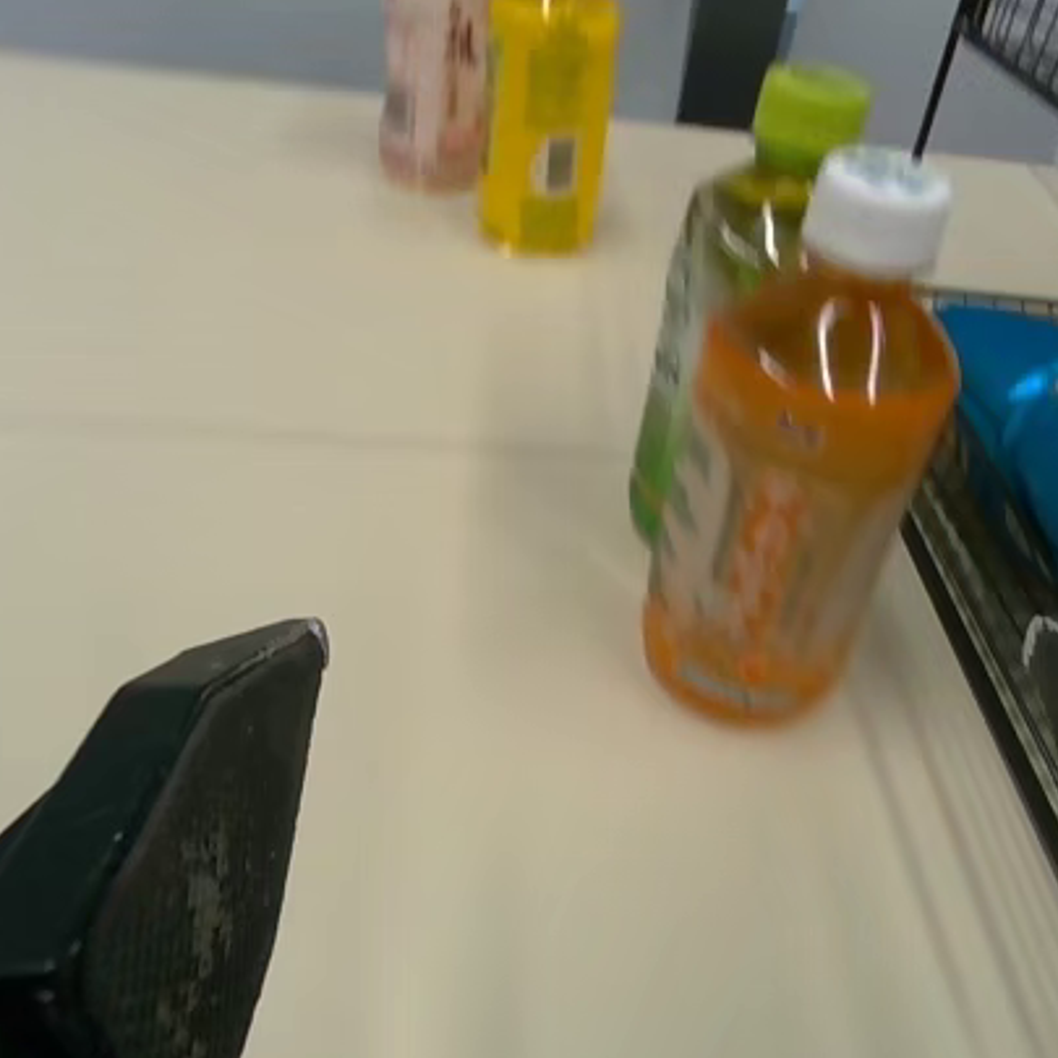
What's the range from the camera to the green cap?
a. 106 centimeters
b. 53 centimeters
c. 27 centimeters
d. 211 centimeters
c

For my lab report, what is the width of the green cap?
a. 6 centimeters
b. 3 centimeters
b

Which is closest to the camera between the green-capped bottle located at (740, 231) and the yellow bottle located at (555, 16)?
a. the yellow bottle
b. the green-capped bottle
b

